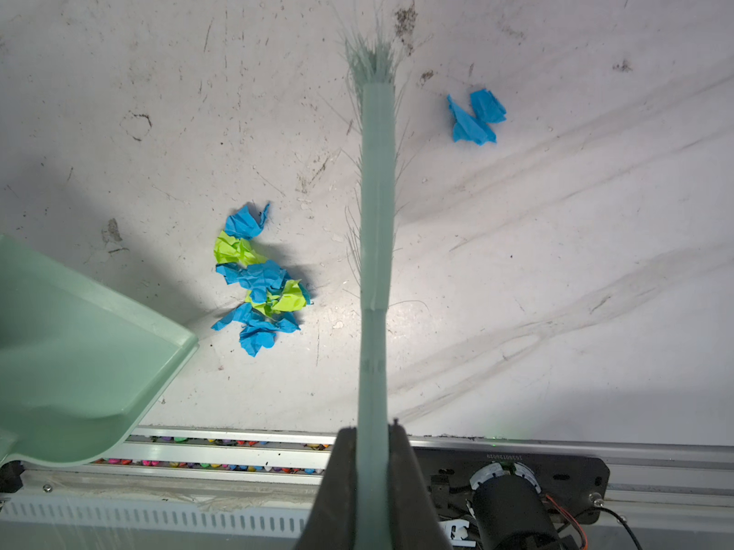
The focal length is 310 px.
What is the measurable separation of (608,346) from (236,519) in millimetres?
411

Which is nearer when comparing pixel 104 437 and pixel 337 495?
pixel 337 495

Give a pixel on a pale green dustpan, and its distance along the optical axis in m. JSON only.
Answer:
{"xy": [42, 343], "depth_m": 0.247}

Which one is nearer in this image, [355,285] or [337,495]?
[337,495]

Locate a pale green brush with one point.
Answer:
(376,214)

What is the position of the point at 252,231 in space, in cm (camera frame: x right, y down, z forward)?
(-9.4, -3.4, 25.4)

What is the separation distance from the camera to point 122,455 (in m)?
0.334

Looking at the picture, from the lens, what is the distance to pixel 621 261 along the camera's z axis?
25.1 centimetres

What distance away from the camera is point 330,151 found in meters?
0.238

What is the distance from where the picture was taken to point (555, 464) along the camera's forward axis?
305mm

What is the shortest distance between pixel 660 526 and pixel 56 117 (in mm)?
652

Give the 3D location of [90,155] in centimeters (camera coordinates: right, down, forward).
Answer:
(-22.2, -9.0, 24.6)

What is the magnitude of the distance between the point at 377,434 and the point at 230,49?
0.260 m

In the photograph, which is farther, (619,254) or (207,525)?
(207,525)

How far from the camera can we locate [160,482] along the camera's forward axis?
1.101 ft

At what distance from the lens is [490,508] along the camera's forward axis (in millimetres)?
276

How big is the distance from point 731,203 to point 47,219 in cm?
55.2

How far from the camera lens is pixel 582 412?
11.41 inches

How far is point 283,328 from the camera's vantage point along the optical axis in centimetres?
27.6
